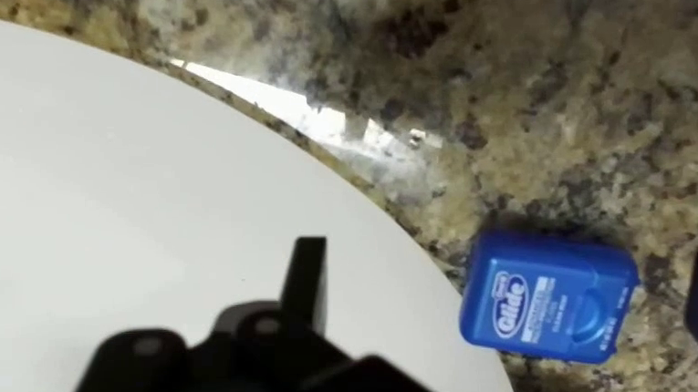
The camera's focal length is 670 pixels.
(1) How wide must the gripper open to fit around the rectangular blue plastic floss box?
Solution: 2.0 inches
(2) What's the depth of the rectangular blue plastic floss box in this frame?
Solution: 8.3 inches
